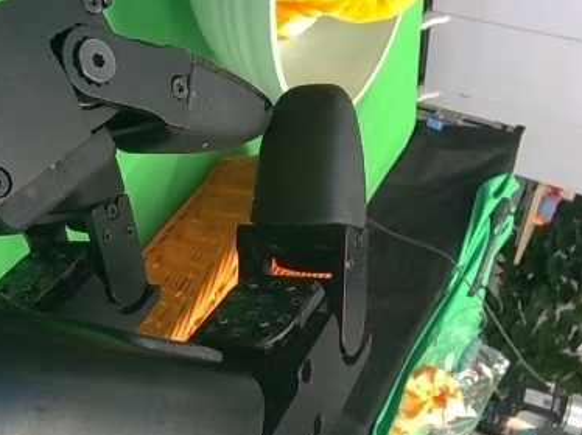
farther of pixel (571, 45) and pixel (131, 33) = pixel (571, 45)
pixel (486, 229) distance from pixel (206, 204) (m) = 0.87
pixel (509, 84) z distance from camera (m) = 2.39
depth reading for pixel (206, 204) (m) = 0.42
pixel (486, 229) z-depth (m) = 1.18
